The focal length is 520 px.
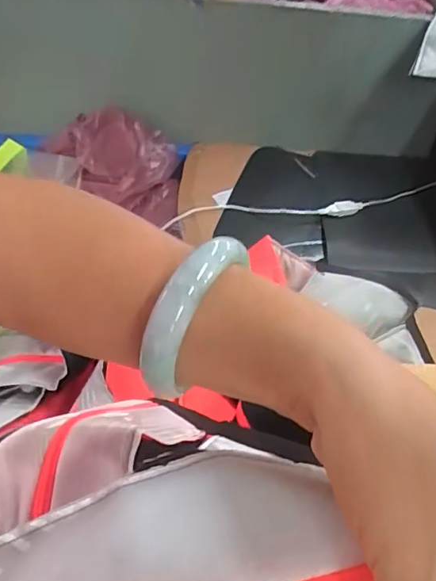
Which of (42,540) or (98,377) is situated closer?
(42,540)

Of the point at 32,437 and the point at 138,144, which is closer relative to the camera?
the point at 32,437

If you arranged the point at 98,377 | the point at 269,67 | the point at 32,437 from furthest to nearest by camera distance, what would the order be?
the point at 269,67, the point at 98,377, the point at 32,437

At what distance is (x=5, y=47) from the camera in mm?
985

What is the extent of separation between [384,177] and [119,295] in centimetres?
84.8

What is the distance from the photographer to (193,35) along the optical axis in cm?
93.3

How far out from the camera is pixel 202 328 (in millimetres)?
195

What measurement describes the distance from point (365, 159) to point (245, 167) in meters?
0.220

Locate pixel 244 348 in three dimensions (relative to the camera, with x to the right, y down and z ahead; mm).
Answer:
(10, 21, 185)

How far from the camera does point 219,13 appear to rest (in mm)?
874

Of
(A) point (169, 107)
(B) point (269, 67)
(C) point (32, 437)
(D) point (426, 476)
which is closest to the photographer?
(D) point (426, 476)

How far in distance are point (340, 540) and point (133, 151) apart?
0.850 metres

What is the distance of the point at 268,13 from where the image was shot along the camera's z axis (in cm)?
87.9

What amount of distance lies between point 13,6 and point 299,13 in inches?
17.63

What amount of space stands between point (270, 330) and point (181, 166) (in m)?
0.820

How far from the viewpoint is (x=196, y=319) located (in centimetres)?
19.8

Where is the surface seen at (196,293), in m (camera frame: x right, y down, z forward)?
(-0.008, 0.002, 0.199)

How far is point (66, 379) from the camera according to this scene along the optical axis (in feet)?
1.859

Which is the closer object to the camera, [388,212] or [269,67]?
[388,212]

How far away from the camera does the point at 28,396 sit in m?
0.614

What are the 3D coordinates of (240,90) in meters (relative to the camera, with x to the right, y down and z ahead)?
(0.049, -0.411, 1.112)

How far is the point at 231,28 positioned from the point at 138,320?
33.55 inches

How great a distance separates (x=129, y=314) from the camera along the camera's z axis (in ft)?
0.689
